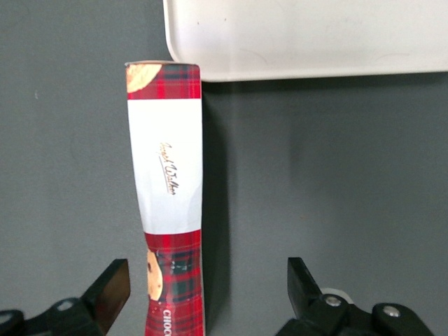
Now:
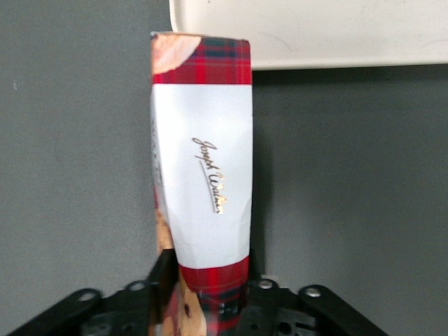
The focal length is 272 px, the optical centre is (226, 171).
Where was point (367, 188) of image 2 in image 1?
[334, 178]
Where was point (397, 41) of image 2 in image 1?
[355, 55]
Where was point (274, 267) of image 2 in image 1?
[257, 245]
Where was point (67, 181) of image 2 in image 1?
[81, 175]
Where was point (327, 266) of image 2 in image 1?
[301, 243]
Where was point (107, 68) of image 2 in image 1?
[113, 80]
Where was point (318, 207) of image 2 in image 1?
[293, 194]
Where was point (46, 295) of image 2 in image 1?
[66, 271]
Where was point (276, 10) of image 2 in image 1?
[254, 30]
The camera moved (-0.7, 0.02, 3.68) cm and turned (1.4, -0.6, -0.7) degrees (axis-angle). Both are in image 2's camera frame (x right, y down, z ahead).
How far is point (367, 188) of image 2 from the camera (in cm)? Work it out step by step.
Match in image 1: (334, 178)
Lens distortion: small
With the camera's turn undone = (334, 178) rotated by (-1.4, 0.6, 0.7) degrees = (337, 186)
Disparity in x = 337 - 367 = -30 px
Pixels from centre = 337 - 226 = 111 px
Depth = (focal length · move right - pixels from centre · move ahead) / disparity = (272 · (-0.7) - 111 · 3.68) / (-30) = (-190.4 - 408.48) / (-30) = -598.88 / (-30) = 20.0 cm
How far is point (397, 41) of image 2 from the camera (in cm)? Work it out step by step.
Match in image 1: (355, 55)
Lens distortion: small
With the camera's turn undone = (355, 55) rotated by (-1.4, 0.6, 0.7) degrees = (359, 64)
Disparity in x = 359 - 397 = -38 px
Pixels from centre = 359 - 226 = 133 px
Depth = (focal length · move right - pixels from centre · move ahead) / disparity = (272 · (-0.7) - 133 · 3.68) / (-38) = (-190.4 - 489.44) / (-38) = -679.84 / (-38) = 17.9 cm
